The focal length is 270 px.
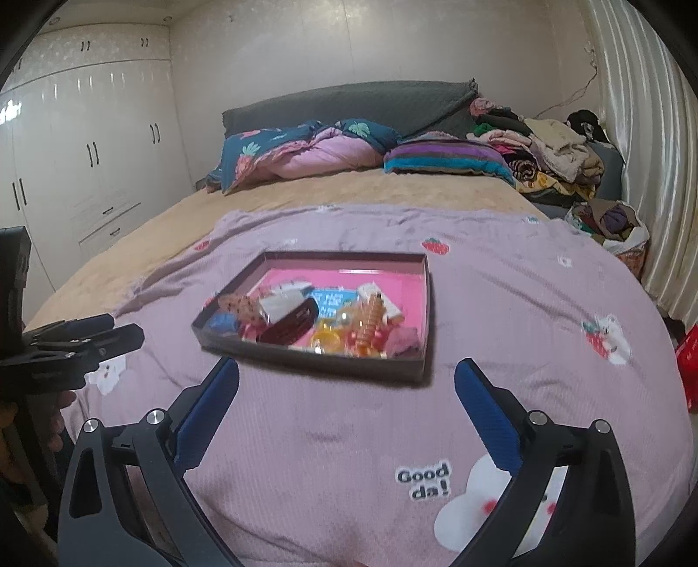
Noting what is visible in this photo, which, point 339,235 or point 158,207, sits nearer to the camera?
point 339,235

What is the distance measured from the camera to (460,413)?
22.1cm

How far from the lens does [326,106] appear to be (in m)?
1.792

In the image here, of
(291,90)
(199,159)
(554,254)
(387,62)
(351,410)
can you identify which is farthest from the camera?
(199,159)

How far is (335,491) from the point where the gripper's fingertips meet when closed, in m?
0.146

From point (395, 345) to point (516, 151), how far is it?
1.605 meters

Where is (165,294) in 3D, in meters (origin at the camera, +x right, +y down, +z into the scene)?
(-0.382, 0.017, 0.470)

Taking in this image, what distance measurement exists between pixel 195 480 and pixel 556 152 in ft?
6.413

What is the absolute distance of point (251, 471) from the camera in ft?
0.635

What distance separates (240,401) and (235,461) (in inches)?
2.90

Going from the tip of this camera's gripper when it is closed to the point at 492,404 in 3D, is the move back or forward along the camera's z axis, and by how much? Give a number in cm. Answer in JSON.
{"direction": "back", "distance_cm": 5.5}

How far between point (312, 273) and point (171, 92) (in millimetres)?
3112

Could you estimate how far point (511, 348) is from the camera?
272mm

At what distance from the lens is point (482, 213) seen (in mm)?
647

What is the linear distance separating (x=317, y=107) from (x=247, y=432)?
7.372 feet

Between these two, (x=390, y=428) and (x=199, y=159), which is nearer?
(x=390, y=428)

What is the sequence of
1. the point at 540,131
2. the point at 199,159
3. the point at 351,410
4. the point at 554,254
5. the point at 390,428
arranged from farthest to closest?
the point at 199,159, the point at 540,131, the point at 554,254, the point at 351,410, the point at 390,428

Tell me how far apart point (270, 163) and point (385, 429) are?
4.461 ft

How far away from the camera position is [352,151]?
4.109ft

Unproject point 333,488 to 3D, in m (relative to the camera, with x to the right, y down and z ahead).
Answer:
(-0.012, 0.172, 0.181)

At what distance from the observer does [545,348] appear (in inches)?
10.24

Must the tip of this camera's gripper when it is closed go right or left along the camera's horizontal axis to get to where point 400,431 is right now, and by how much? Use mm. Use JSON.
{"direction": "right", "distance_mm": 49}

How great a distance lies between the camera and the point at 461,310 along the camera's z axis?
343mm

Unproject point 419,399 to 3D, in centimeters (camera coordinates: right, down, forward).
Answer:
(7.2, 11.3, 24.5)

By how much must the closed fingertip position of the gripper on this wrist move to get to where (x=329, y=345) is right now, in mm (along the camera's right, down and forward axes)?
(-21, 31, 175)

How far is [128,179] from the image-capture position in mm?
1666

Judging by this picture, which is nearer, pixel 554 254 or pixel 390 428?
pixel 390 428
